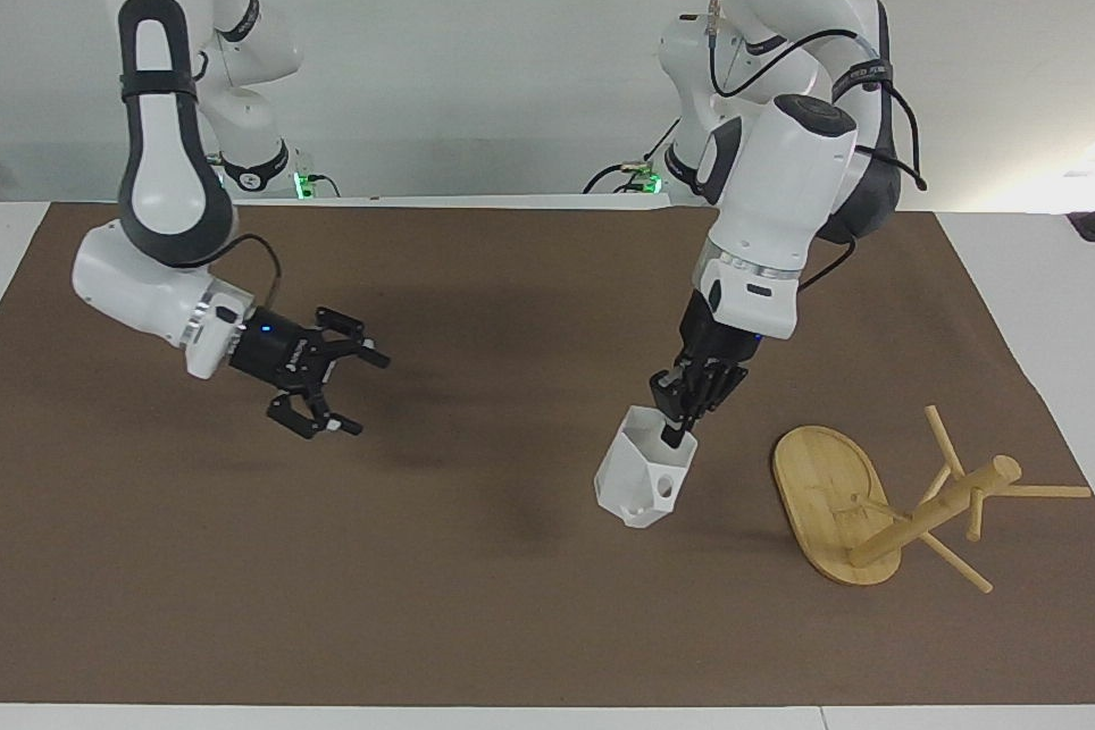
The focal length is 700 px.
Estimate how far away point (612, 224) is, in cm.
123.0
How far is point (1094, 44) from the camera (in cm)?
170.9
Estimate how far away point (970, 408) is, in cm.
102.3
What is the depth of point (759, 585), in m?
0.863
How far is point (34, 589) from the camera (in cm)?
84.4
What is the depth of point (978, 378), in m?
1.051
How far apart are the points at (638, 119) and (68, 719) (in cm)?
172.5
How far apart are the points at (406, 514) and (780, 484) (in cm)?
50.1
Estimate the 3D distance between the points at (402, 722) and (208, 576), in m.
0.294
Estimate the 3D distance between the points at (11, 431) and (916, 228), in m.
1.482
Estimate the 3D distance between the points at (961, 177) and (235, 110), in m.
2.016
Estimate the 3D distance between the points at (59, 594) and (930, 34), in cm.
209.0
